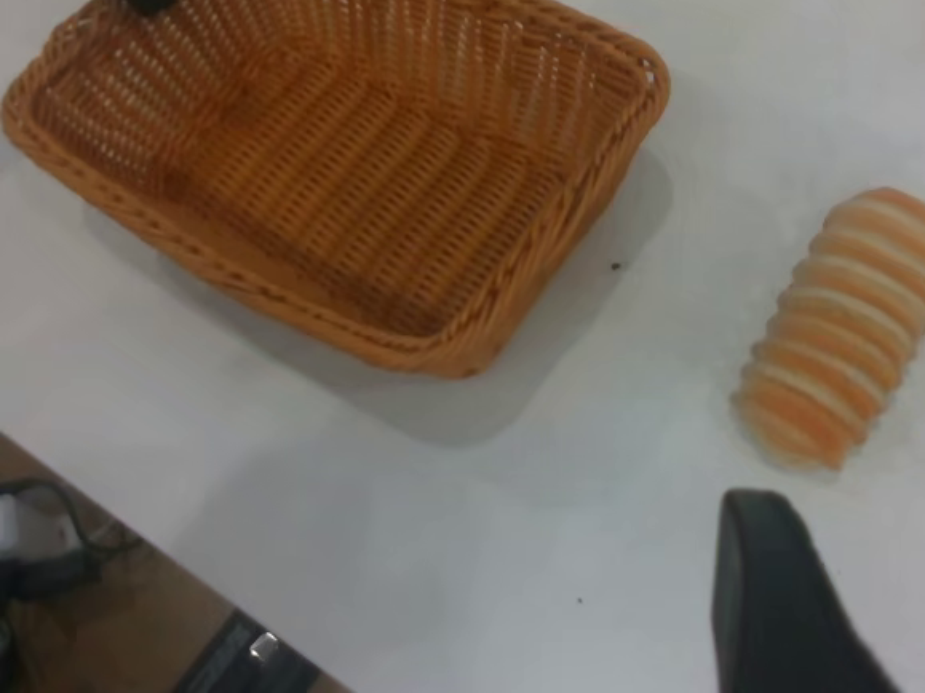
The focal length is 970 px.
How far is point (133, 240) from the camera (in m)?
0.557
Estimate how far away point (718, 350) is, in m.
0.479
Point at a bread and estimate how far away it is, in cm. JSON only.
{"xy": [845, 326], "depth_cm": 43.0}
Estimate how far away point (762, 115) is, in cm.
54.1
